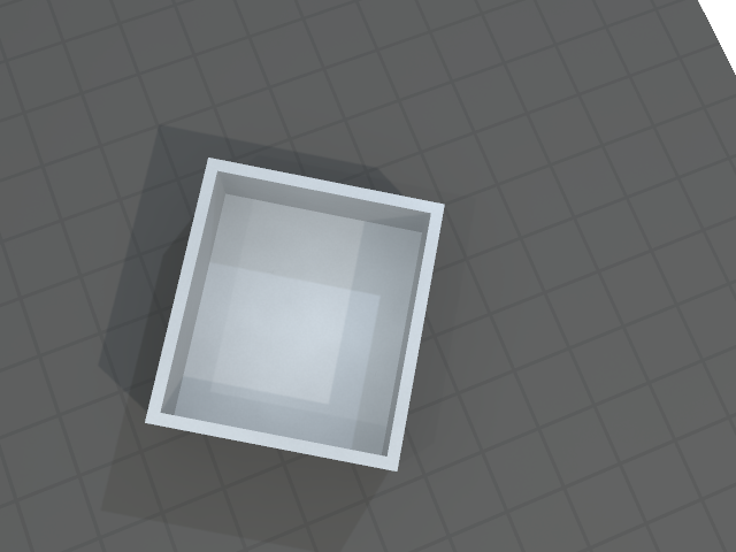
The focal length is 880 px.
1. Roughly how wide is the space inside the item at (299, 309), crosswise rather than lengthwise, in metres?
0.070m
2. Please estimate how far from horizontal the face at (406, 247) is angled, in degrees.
0°
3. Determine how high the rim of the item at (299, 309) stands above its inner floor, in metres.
0.025m
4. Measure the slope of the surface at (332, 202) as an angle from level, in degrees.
90°
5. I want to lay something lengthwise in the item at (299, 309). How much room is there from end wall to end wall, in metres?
0.078m
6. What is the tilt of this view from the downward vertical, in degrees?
12°
